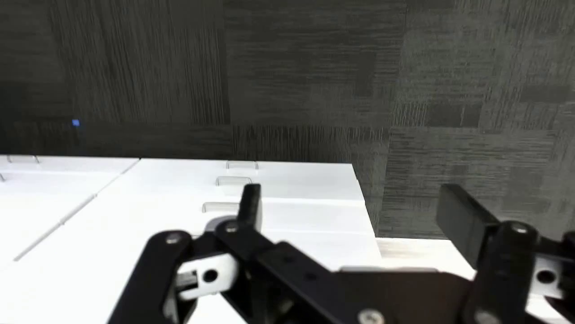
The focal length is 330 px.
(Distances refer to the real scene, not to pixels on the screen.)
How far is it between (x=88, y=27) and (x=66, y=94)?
0.275m

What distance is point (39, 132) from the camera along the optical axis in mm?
1309

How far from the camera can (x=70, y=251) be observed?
729mm

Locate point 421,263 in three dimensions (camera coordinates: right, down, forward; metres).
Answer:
(0.602, 0.458, 1.511)

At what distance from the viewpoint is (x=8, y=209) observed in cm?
89.5

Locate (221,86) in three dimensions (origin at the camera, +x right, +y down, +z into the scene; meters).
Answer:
(-0.255, -0.286, 1.228)

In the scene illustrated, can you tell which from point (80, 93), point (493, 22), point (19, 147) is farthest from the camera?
point (19, 147)

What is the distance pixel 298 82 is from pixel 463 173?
0.765m

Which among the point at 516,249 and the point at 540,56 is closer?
the point at 516,249

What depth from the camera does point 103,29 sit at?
115.1cm

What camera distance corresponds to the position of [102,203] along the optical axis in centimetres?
93.6

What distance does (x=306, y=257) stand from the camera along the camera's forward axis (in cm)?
9.3

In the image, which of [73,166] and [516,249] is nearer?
[516,249]

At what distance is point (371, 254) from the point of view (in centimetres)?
73.4

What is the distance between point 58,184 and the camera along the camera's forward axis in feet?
3.417

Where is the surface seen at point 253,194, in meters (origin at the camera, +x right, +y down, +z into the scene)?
(-0.016, 0.014, 0.144)

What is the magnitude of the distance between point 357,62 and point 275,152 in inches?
18.18

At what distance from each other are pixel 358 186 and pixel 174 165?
66.2cm

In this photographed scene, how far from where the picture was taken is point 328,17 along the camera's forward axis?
3.709 ft

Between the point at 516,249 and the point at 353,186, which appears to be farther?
the point at 353,186

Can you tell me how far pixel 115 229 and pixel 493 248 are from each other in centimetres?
87.4

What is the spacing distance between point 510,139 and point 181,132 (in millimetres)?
1290

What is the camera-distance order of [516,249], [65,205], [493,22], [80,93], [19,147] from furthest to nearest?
[19,147]
[80,93]
[493,22]
[65,205]
[516,249]
